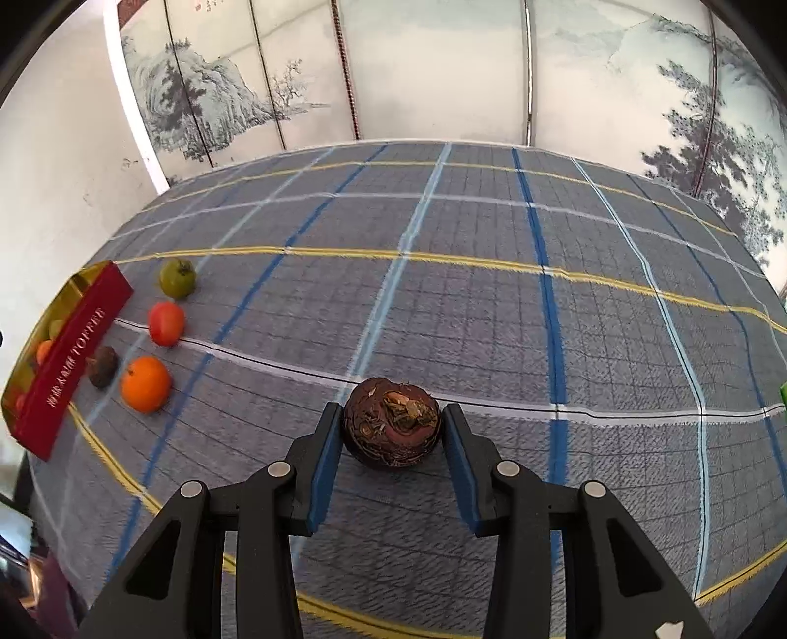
When the green fruit seen at (178, 275) is spotted before the dark brown wrinkled fruit seen at (392, 422) during a straight side-to-side glance across the photo, toward which side, right or left, is the glance moving?
Answer:
right
Reading the scene left to right like a line of text, which comes first, the green fruit seen at (178, 275) or the dark brown wrinkled fruit seen at (392, 422)?
Answer:
the green fruit
With one ping from a sonar on the camera, would it pick up the echo off the dark brown wrinkled fruit seen at (392, 422) after the one off the green fruit seen at (178, 275)?
Answer:
no
If the lens is focused on the dark brown wrinkled fruit seen at (392, 422), should I tell the photographer to turn the focus nearer or farther to sharpen the green fruit seen at (178, 275)?
Answer:
farther
